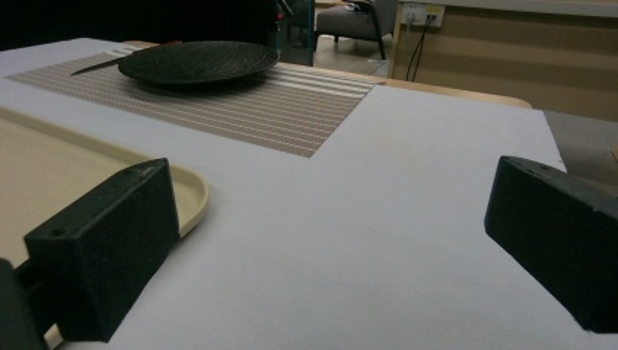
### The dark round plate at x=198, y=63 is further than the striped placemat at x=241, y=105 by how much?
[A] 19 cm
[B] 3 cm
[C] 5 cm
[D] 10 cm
[D]

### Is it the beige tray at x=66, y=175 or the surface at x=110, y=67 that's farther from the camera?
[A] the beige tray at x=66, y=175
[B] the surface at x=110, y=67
[B]

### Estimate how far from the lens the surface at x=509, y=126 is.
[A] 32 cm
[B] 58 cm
[A]

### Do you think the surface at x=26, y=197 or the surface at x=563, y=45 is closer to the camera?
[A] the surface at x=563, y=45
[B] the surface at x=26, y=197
[B]

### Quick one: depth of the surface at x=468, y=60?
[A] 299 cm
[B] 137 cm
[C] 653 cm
[B]

